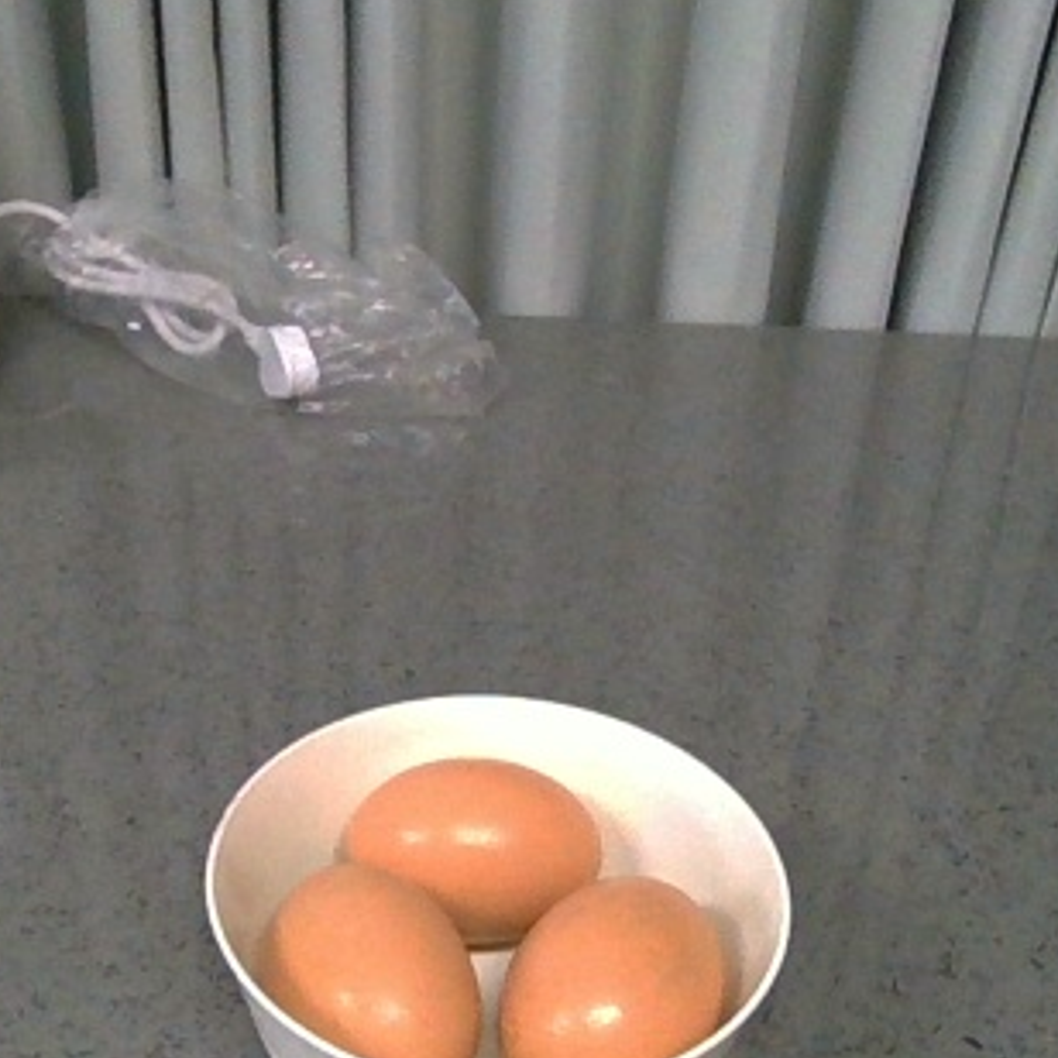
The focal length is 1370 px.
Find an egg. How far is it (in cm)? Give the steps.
Pixel: (613, 987)
Edge pixels: (502, 1000), (721, 956)
Size in pixels = sqrt((721 - 502)**2 + (1000 - 956)**2) = 223 px
Real size ~ 4.4 cm
Depth = focal length * real size / size in pixels = 1370 * 4.4 / 223 = 27.0 cm
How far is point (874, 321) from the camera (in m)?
0.729
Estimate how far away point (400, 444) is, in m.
0.579
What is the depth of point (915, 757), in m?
0.396
